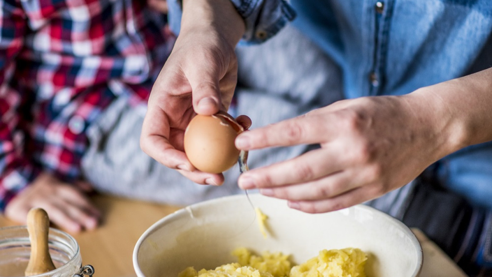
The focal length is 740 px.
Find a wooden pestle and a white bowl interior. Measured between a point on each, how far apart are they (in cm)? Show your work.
Wooden pestle: pixel (38, 243), depth ≈ 62.1 cm
White bowl interior: pixel (285, 236), depth ≈ 66.3 cm
Offset across the image ≈ 20.8 cm
Depth offset = 66.3 − 62.1 = 4.2 cm
Straight-line distance = √(offset across the image² + depth offset²) = √(20.8² + 4.2²) = 21.2 cm
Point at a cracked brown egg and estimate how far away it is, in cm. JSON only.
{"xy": [212, 142], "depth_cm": 58.9}
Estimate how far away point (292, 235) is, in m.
0.663
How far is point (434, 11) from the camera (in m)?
0.799
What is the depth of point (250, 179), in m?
0.535
